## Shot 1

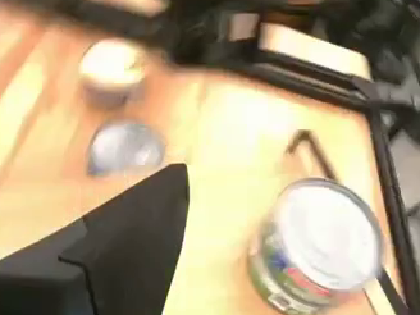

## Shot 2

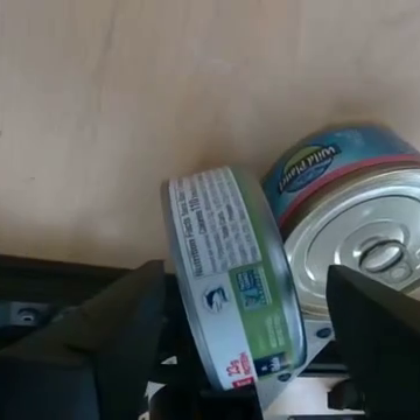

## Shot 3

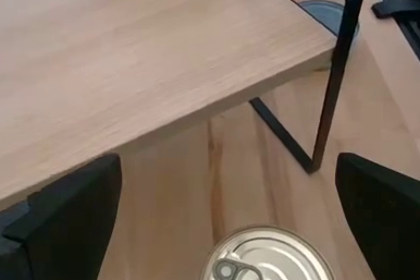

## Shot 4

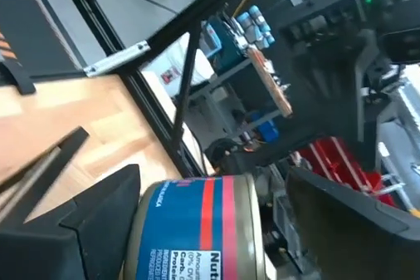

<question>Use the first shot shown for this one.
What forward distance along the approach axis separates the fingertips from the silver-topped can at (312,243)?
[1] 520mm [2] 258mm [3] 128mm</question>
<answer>[3] 128mm</answer>
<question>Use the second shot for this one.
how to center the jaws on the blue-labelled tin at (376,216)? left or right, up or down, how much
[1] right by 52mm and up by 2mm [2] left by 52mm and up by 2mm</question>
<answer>[1] right by 52mm and up by 2mm</answer>
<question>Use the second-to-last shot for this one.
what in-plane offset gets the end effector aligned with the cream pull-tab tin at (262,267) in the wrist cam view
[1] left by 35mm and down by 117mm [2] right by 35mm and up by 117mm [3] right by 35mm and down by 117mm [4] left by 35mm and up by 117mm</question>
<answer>[3] right by 35mm and down by 117mm</answer>
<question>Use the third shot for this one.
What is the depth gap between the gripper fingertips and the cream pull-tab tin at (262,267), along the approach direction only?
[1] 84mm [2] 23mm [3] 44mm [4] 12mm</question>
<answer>[1] 84mm</answer>
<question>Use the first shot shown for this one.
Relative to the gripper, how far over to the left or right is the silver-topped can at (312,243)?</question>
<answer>right by 16mm</answer>
